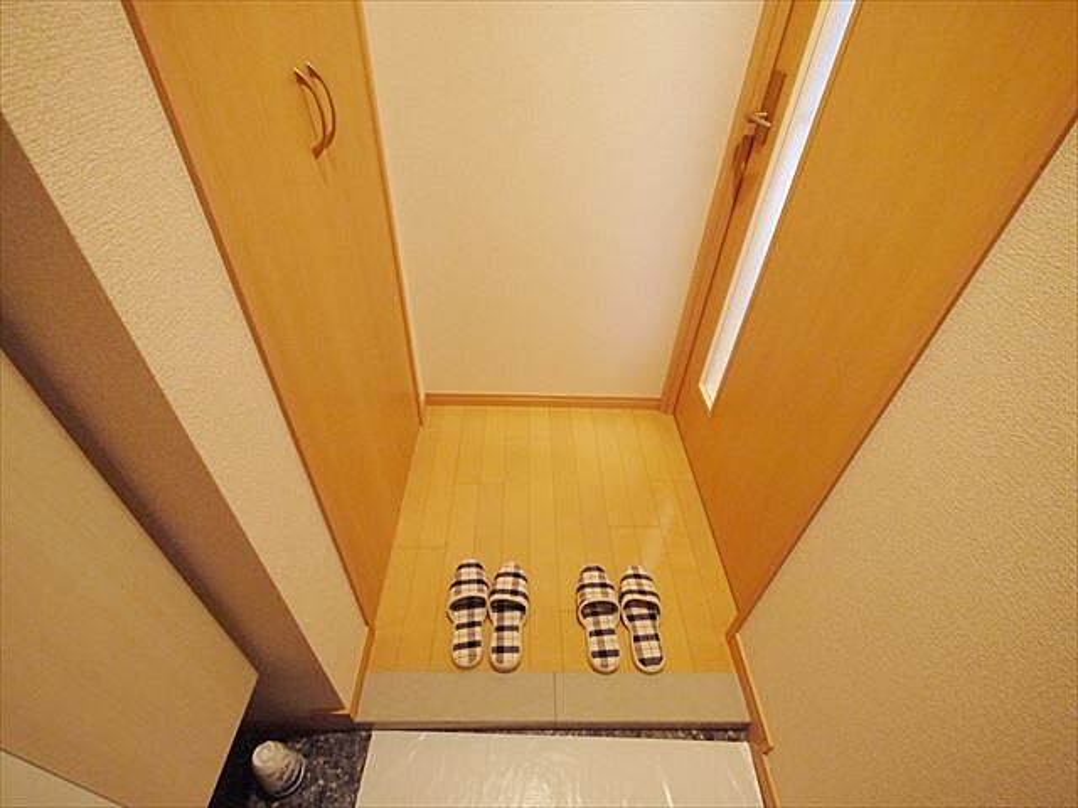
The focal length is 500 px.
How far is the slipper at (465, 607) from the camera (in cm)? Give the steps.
Opposite edges: (472, 558), (461, 669)
Physical size parallel to the image plane ≈ 27.0 cm
Size in pixels = √((472 − 461)² + (669 − 558)²) = 112 px
Depth = focal length × physical size / size in pixels = 500 × 27.0 / 112 = 120.5 cm
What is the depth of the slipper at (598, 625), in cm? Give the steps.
Opposite edges: (593, 564), (604, 673)
Physical size parallel to the image plane ≈ 26.6 cm
Size in pixels = √((604 − 593)² + (673 − 564)²) = 110 px
Depth = focal length × physical size / size in pixels = 500 × 26.6 / 110 = 120.9 cm
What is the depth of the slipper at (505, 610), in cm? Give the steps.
Opposite edges: (508, 563), (508, 672)
Physical size parallel to the image plane ≈ 26.5 cm
Size in pixels = 672 − 563 = 109 px
Depth = focal length × physical size / size in pixels = 500 × 26.5 / 109 = 121.6 cm
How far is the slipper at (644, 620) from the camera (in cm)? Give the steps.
Opposite edges: (637, 566), (646, 674)
Physical size parallel to the image plane ≈ 26.3 cm
Size in pixels = √((646 − 637)² + (674 − 566)²) = 108 px
Depth = focal length × physical size / size in pixels = 500 × 26.3 / 108 = 121.8 cm
